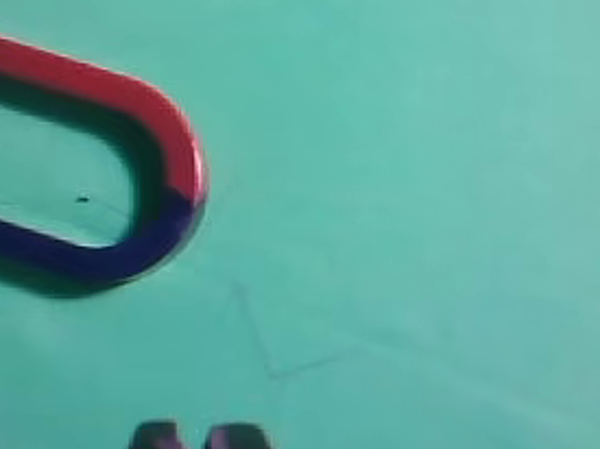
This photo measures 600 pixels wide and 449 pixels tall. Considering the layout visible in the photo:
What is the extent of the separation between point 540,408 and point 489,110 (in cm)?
9.6

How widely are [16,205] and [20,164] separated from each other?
14mm

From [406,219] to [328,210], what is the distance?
0.03m

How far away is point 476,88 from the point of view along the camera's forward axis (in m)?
0.35

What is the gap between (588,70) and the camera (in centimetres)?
35.0

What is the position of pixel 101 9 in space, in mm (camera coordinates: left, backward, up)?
(66, -352, 72)

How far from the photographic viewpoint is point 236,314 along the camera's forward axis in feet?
1.14

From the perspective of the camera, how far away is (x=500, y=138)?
35.0 centimetres

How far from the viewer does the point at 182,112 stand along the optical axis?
350mm

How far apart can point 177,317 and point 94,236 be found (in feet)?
0.12

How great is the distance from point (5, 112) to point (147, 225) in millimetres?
62

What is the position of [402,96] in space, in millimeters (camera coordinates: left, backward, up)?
(-33, -351, 42)

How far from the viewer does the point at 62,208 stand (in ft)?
1.12

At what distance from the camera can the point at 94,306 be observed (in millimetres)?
342

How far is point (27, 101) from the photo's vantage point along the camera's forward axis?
0.34m

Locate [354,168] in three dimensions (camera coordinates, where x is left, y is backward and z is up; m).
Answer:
(-0.018, -0.351, 0.018)

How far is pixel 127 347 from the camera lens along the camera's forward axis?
0.34 meters

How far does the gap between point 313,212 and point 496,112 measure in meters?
0.07
